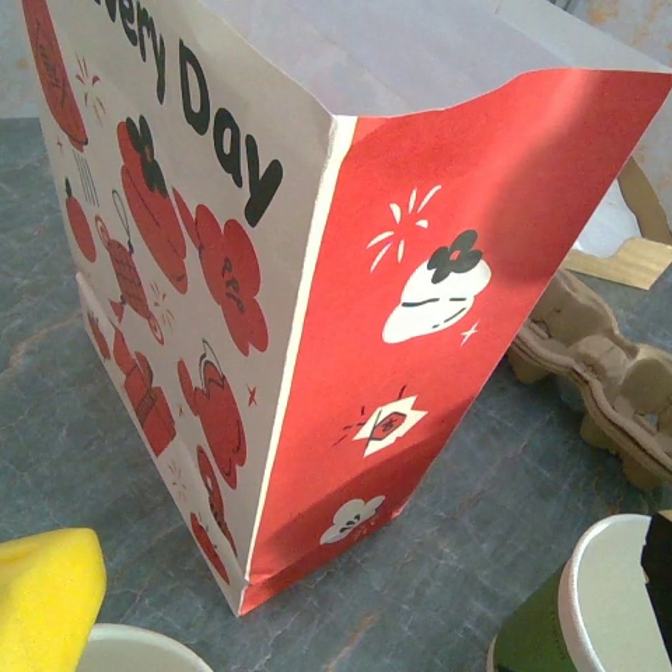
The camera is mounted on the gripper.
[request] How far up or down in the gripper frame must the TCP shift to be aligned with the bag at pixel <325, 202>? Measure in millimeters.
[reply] 52 mm up
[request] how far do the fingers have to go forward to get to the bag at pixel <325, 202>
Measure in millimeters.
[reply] 26 mm
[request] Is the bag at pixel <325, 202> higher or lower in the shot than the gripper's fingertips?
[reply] higher
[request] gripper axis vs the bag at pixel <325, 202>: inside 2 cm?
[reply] nope
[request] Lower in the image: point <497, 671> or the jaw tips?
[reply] point <497, 671>
